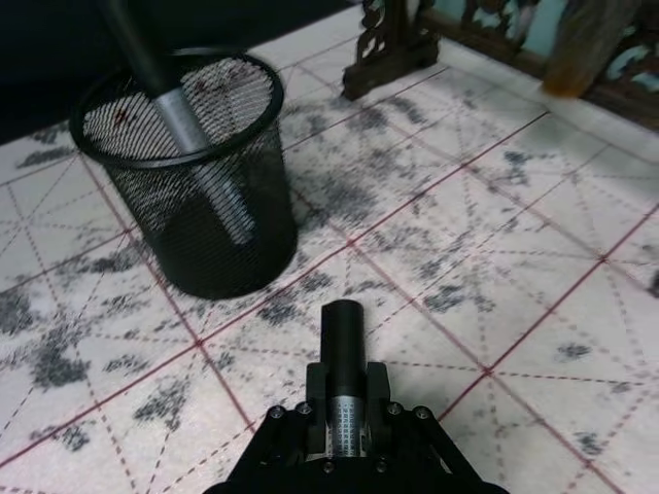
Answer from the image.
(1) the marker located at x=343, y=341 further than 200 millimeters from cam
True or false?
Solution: False
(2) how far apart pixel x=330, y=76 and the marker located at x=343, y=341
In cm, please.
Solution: 26.6
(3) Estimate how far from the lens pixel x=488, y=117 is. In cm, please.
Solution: 30.8
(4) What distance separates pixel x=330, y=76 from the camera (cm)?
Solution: 35.5
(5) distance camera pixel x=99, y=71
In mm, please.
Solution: 365
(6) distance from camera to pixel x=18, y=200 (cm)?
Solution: 26.7
